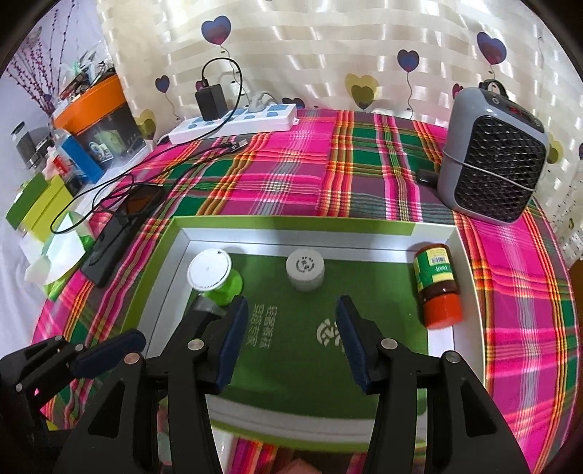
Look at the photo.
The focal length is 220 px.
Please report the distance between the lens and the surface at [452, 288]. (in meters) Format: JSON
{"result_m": 0.115}
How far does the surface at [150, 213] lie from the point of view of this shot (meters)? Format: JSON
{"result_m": 0.252}
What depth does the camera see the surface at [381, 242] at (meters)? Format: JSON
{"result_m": 0.166}
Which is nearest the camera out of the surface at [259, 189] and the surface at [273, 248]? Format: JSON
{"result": "surface at [273, 248]"}
